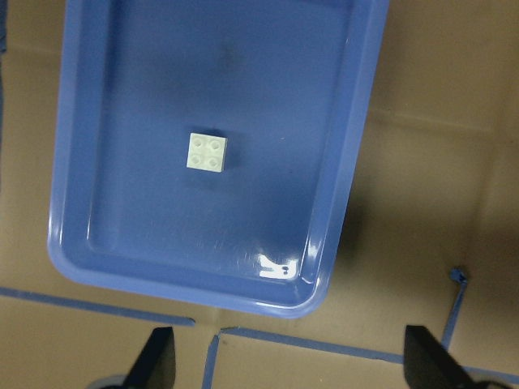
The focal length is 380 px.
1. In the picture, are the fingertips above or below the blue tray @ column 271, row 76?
The fingertips appear below the blue tray @ column 271, row 76 in the picture.
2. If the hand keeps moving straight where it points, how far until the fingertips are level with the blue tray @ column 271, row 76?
23 cm more.
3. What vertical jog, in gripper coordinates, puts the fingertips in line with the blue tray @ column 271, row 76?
You'd move 15 cm up.
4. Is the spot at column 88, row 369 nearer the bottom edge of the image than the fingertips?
Yes.
